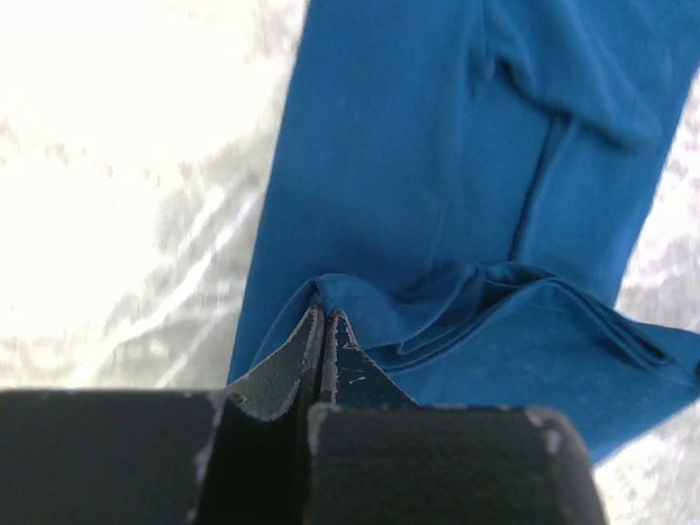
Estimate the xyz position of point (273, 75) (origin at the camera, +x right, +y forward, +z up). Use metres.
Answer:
(-0.033, 0.189, 0.080)

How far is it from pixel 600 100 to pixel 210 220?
0.658 feet

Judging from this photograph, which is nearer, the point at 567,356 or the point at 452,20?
the point at 452,20

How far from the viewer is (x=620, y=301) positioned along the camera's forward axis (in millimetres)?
291

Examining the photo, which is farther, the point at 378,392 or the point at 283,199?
the point at 283,199

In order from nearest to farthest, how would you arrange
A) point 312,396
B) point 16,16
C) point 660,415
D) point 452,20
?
point 312,396
point 16,16
point 452,20
point 660,415

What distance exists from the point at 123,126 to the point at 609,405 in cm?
26.4

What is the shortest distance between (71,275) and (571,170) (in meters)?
0.251

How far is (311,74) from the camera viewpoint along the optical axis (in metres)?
0.191

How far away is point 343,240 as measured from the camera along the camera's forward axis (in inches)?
8.25

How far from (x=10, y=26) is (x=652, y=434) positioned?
453 mm

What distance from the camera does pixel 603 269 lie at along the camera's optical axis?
267mm

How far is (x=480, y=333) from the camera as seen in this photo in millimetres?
229

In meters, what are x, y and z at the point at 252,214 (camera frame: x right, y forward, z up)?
(-0.044, 0.199, 0.022)

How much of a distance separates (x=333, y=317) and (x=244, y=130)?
100mm

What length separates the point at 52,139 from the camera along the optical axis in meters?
0.167

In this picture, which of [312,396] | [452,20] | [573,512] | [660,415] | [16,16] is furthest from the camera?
[660,415]

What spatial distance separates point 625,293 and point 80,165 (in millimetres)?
319

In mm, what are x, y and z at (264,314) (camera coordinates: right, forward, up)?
(-40, 206, -24)

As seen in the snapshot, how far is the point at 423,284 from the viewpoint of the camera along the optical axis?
226 mm

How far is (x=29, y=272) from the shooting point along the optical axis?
175 millimetres

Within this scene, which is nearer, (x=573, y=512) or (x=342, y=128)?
(x=573, y=512)

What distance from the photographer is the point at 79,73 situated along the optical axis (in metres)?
0.166
